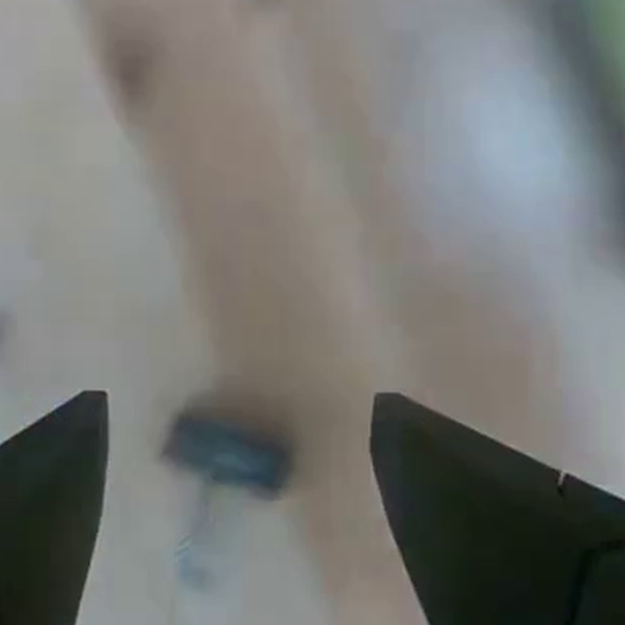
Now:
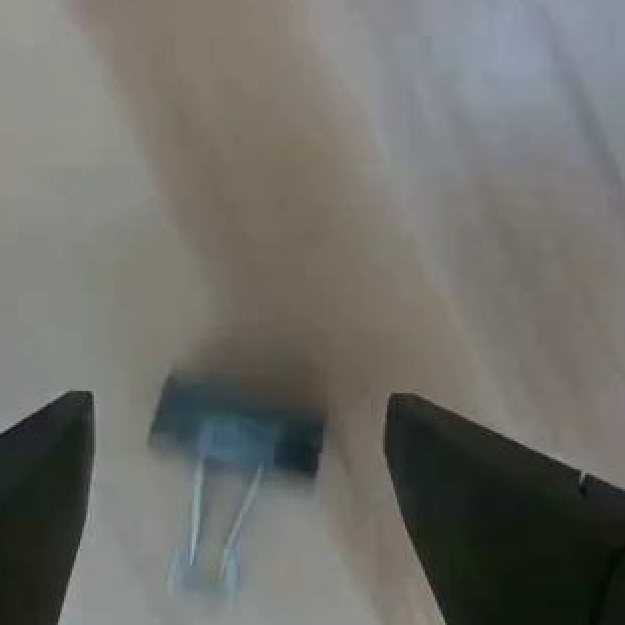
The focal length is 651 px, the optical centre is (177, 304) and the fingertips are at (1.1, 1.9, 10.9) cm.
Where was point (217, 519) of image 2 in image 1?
[208, 528]
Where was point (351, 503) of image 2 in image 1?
[309, 520]
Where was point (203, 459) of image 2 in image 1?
[199, 479]
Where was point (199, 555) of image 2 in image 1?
[193, 557]
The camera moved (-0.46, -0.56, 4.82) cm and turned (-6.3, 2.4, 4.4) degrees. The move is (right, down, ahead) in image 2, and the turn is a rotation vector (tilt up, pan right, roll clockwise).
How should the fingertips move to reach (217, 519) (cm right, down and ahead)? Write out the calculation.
In image 1: (208, 528)
Lens distortion: small
With the camera's turn undone = (208, 528) rotated by (6.3, -2.4, -4.4) degrees = (194, 448)
Disparity in y = 448 - 519 = -71 px
Pixels from centre = 448 - 304 = 144 px
Depth = (focal length * move down - pixels from centre * move ahead) / disparity = (651 * (-0.56) - 144 * 4.82) / (-71) = (-364.56 - 694.08) / (-71) = -1058.64 / (-71) = 14.9 cm
Right of the camera = (x - centre x) * depth / focal length = (217 - 177) * 14.9 / 651 = 0.9 cm
Down from the camera = (y - centre y) * depth / focal length = (519 - 304) * 14.9 / 651 = 4.9 cm
From the fingertips = (right, down, depth) - fingertips = (0.9, 4.9, 14.9) - (1.1, 1.9, 10.9) = (-0.2, 3.0, 4.0) cm
If I closed now, would that point be between the fingertips? no
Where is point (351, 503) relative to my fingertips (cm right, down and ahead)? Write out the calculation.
In image 1: (309, 520)
Lens distortion: small
With the camera's turn undone = (309, 520) rotated by (6.3, -2.4, -4.4) degrees = (290, 433)
Disparity in y = 433 - 503 = -70 px
Pixels from centre = 433 - 304 = 129 px
Depth = (focal length * move down - pixels from centre * move ahead) / disparity = (651 * (-0.56) - 129 * 4.82) / (-70) = (-364.56 - 621.78) / (-70) = -986.34 / (-70) = 14.1 cm
Right of the camera = (x - centre x) * depth / focal length = (351 - 177) * 14.1 / 651 = 3.8 cm
Down from the camera = (y - centre y) * depth / focal length = (503 - 304) * 14.1 / 651 = 4.3 cm
From the fingertips = (right, down, depth) - fingertips = (3.8, 4.3, 14.1) - (1.1, 1.9, 10.9) = (2.7, 2.4, 3.2) cm
If I closed now, would that point be between the fingertips? no
